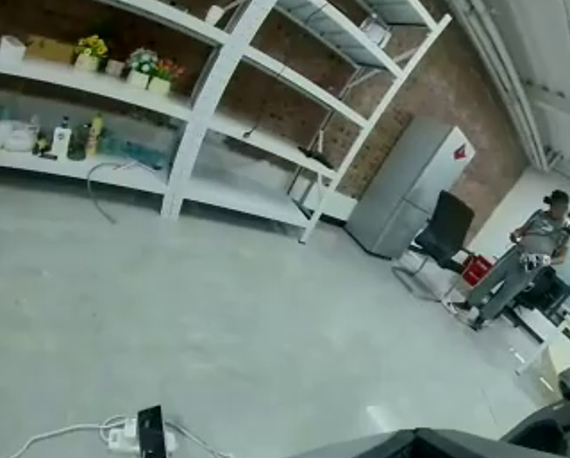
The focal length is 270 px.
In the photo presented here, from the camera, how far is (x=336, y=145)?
2558 mm

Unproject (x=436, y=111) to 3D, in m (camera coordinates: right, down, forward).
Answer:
(1.488, -1.359, 2.624)

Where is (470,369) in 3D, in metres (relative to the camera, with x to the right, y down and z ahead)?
(1.261, 0.978, 1.417)

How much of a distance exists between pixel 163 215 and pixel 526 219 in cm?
507.5

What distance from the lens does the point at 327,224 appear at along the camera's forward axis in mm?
2883

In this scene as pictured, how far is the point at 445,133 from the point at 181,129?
2.069 m

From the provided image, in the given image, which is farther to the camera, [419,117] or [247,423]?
[419,117]

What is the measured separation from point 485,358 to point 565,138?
3631 millimetres

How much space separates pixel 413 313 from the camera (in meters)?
1.868

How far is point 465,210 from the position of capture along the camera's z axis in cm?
190.3

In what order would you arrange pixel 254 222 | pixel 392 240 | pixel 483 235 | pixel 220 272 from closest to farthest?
pixel 220 272, pixel 254 222, pixel 392 240, pixel 483 235

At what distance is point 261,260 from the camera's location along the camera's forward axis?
1.713 meters

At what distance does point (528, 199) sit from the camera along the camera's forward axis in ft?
11.681

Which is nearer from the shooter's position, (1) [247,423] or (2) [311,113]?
(1) [247,423]

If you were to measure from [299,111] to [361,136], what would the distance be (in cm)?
67.0

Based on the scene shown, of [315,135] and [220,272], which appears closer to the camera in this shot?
[220,272]

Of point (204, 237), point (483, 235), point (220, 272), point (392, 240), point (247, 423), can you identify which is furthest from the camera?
point (483, 235)

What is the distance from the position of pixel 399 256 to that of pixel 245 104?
2.032 m

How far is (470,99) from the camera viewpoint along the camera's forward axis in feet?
8.648

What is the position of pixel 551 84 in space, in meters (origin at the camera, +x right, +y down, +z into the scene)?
(2.736, -1.966, 2.094)

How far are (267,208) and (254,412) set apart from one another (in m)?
1.384

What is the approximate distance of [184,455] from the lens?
2.029 ft

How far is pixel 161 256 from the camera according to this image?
137.3 centimetres
